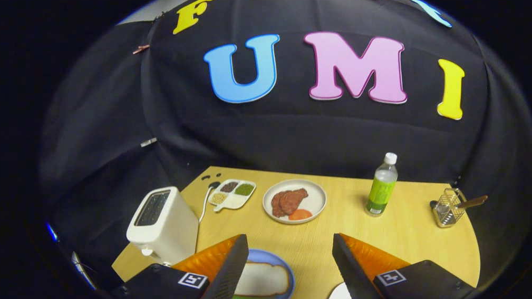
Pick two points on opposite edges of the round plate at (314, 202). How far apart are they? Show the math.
True size ≈ 20.3 cm
Opposite edges: (262, 201), (326, 201)
Size in pixels = 326 - 262 = 64 px
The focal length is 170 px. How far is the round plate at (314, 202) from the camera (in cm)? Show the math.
Distance = focal length · true size / size in pixels = 170 · 20.3 / 64 = 53.9 cm
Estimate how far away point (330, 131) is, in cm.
61.4
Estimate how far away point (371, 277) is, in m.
0.07
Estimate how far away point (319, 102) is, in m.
0.56
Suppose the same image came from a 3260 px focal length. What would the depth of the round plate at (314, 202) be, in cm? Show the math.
Distance = focal length · true size / size in pixels = 3260 · 20.3 / 64 = 1034.0 cm
